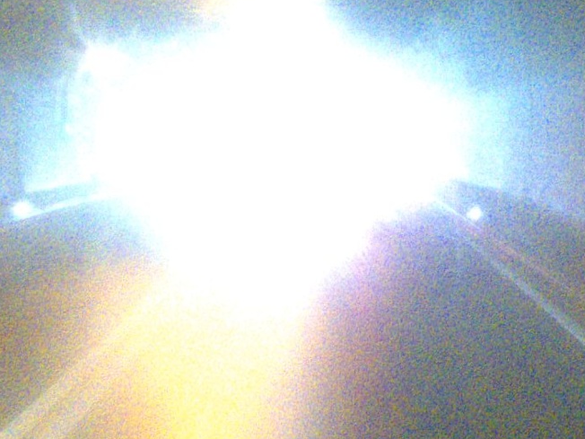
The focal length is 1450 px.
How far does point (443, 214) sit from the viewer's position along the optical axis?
1056 inches

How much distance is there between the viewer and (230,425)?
766 cm

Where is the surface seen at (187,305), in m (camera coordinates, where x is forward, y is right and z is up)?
(12.89, -0.92, -0.72)

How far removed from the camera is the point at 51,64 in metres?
33.5

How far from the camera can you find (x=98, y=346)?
399 inches

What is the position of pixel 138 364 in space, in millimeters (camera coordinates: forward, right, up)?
(9691, -1009, -911)

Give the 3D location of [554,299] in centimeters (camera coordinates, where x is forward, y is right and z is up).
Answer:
(1323, 241, -70)

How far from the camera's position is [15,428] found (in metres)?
7.53

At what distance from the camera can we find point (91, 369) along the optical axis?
367 inches

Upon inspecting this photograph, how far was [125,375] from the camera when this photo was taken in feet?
29.8

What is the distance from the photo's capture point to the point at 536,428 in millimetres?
7646

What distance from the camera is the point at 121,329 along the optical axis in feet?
36.1
